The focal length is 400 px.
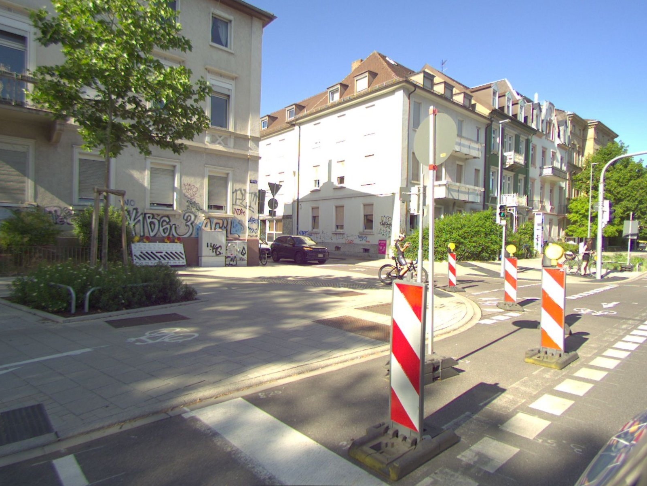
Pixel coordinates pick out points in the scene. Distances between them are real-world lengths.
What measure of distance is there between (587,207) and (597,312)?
144 ft

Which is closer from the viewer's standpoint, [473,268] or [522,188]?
[473,268]

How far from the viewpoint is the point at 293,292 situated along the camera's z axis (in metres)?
10.2

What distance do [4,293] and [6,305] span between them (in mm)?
1502

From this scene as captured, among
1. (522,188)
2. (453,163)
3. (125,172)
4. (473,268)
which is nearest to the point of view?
(125,172)

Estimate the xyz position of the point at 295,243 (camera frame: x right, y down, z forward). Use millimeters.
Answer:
(-1644, 15, 23590)

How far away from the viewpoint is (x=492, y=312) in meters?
8.92

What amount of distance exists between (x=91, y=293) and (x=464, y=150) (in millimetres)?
29167

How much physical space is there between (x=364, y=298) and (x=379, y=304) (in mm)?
926

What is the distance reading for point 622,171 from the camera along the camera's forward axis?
1860 inches

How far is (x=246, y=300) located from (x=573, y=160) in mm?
55013

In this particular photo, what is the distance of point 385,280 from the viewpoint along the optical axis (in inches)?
577

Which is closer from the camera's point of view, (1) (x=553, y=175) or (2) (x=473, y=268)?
(2) (x=473, y=268)

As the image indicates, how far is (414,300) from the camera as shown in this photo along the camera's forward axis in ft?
32.9

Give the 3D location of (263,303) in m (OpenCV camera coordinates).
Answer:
(-1.30, 1.25, 8.52)

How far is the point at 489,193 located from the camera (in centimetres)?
3608

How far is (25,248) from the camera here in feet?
38.5

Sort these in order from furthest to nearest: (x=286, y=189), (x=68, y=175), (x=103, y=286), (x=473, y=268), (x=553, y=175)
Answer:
(x=553, y=175)
(x=286, y=189)
(x=473, y=268)
(x=68, y=175)
(x=103, y=286)

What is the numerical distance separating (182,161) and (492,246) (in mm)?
19192

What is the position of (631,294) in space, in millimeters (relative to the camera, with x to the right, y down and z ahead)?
(9239, 1479, 12596)

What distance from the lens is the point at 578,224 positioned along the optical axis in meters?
46.2

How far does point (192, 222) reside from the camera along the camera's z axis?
1696 centimetres

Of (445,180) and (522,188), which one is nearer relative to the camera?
(445,180)
